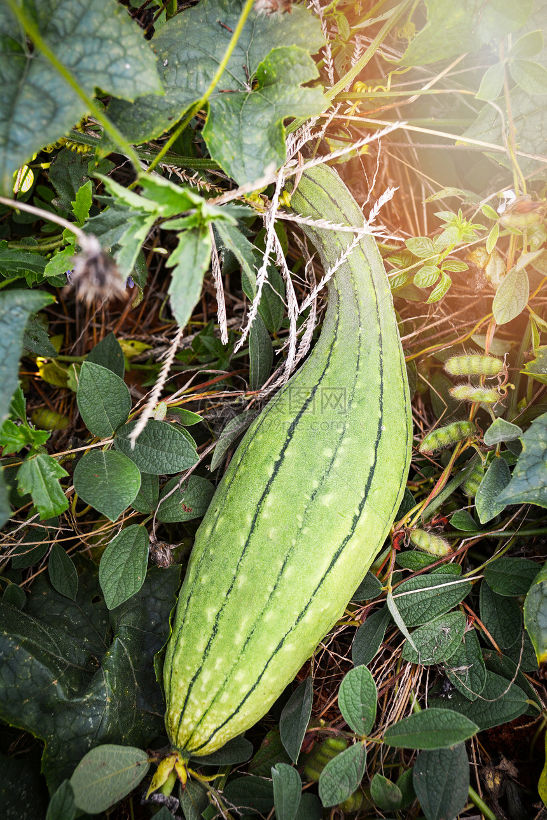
Operator: hey which is further back, the broad green leaf seen at x=259, y=112 or the fuzzy seed pod seen at x=473, y=365
[A] the broad green leaf
[B] the fuzzy seed pod
Robot: B
Operator: What would you say the width of the dried seed head seen at x=95, y=274 is?
[A] 0.027 m
[B] 0.013 m
Robot: A
Operator: Which one is farther, camera-wise: the large dark green leaf seen at x=490, y=703 or the dried seed head seen at x=95, y=274?
[A] the dried seed head
[B] the large dark green leaf
Robot: B
Operator: So how far is the dried seed head seen at x=95, y=274 from the green gourd seen at x=295, y=502?
[A] 0.174 m
[B] 0.064 m
[C] 0.039 m
[D] 0.106 m
Robot: A
Operator: What does the green gourd seen at x=295, y=502 measure across?
[A] 0.049 m
[B] 0.101 m
[C] 0.209 m
[D] 0.434 m
Robot: B
Operator: What distance separates the green gourd seen at x=295, y=502 from the camera?
[A] 0.083 m
[B] 0.173 m
[C] 0.361 m
Robot: C
Operator: Along its longest axis, how long is the fuzzy seed pod seen at x=473, y=365?
[A] 0.082 m
[B] 0.040 m
Robot: B
